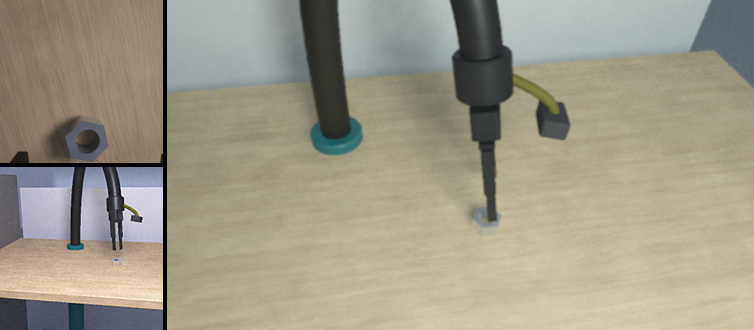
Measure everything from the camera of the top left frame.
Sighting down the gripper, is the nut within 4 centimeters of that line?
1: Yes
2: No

1

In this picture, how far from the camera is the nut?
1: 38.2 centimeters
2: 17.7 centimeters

2

